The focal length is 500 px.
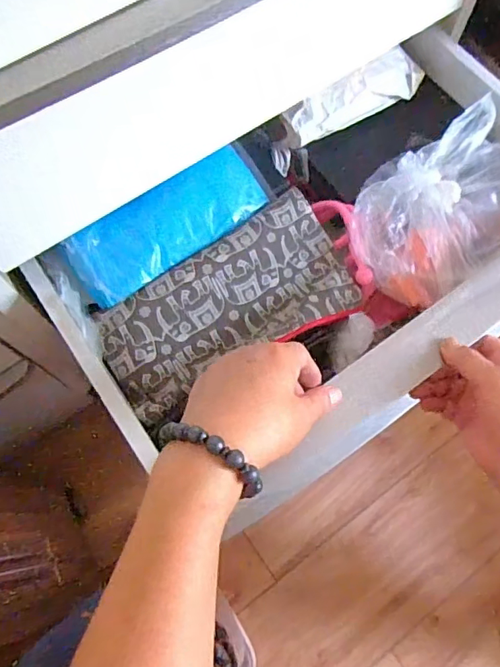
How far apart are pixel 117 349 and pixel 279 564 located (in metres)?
0.472

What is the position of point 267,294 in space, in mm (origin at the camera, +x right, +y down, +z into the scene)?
(17, -38, 485)

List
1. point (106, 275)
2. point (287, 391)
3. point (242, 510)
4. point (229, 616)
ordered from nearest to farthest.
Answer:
point (287, 391) → point (106, 275) → point (242, 510) → point (229, 616)

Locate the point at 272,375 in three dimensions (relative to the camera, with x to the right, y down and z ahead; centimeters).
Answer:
(1.4, 2.5, 30.4)

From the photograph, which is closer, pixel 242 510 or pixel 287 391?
pixel 287 391

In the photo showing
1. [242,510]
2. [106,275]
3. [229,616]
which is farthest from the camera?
[229,616]

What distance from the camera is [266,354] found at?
306mm

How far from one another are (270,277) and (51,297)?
202 mm

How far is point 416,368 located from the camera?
15.71 inches

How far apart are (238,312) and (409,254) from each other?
171 millimetres

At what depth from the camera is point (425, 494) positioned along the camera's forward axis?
2.620ft

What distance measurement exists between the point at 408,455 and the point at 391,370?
472mm

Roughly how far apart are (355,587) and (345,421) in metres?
0.348

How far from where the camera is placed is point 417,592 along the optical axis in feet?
2.464

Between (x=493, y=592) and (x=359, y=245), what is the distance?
603mm

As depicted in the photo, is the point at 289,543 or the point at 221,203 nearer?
the point at 221,203

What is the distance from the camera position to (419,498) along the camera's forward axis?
79.6 centimetres

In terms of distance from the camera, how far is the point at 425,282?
0.471 metres

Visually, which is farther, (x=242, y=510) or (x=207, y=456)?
(x=242, y=510)

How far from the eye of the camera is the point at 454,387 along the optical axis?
1.395ft

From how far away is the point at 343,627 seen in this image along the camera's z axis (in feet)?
2.380

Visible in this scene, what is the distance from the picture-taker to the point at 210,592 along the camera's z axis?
263mm

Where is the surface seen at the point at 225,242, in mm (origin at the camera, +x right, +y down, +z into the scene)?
(-23, -85, 467)
